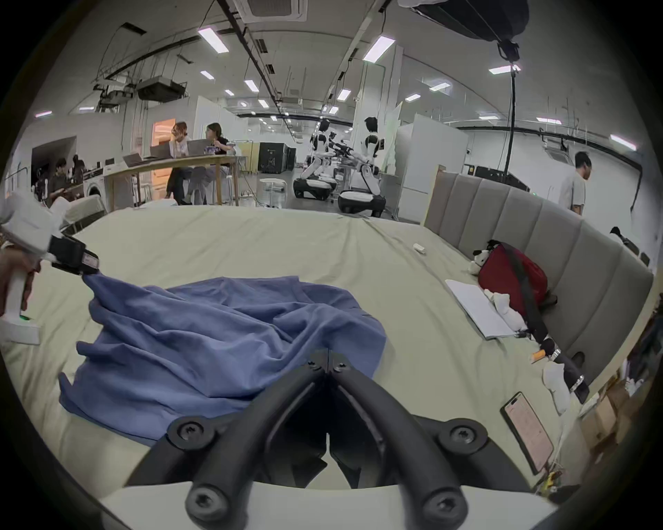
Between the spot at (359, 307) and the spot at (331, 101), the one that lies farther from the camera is the spot at (331, 101).
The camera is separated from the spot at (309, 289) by 0.38 metres.
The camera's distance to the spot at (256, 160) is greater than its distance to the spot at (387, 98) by 2.48 metres.
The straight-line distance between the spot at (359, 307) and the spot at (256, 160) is 8.10 metres.
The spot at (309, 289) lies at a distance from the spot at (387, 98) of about 6.34 metres.
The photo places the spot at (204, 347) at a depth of 0.21 metres.
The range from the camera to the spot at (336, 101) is 6.11 metres.
